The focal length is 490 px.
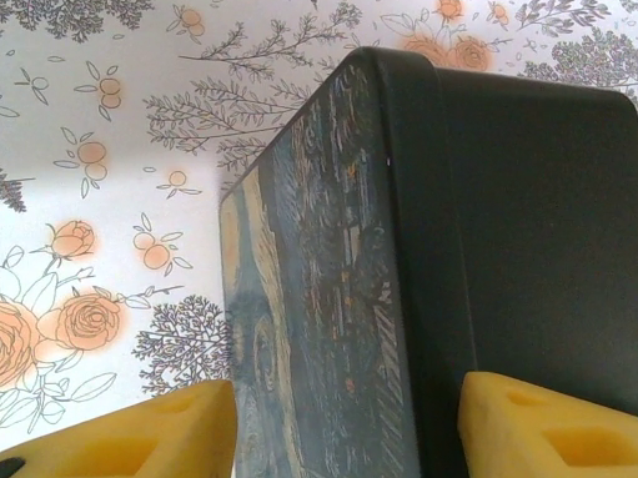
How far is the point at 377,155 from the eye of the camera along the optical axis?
99 millimetres

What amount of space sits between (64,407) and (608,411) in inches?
9.02

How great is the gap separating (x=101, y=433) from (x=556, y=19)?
426 mm

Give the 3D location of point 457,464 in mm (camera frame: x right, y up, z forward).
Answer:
(26, -42, 91)

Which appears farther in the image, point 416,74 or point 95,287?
point 95,287

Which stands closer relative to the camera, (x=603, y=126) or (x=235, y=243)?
(x=603, y=126)

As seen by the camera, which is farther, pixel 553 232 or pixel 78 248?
pixel 78 248

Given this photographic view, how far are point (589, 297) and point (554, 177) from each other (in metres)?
0.030

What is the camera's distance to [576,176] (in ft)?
0.389

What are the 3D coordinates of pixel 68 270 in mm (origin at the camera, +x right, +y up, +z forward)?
(-120, -15, 236)

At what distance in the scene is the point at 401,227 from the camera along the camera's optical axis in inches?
3.73

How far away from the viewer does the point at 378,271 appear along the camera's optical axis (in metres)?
0.101

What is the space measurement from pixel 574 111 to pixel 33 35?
0.831 ft

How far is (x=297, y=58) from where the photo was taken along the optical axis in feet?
0.958

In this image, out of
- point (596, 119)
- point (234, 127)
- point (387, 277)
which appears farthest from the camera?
point (234, 127)

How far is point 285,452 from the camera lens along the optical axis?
0.548 ft

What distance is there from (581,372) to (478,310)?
33mm

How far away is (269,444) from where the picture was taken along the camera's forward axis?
184 millimetres

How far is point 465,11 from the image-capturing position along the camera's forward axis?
0.342 meters

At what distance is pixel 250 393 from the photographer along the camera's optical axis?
0.681 feet

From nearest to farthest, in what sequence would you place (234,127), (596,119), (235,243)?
(596,119)
(235,243)
(234,127)

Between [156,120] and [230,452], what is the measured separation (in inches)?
8.19

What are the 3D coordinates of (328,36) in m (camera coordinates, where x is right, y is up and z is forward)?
(0.006, 0.128, 0.302)
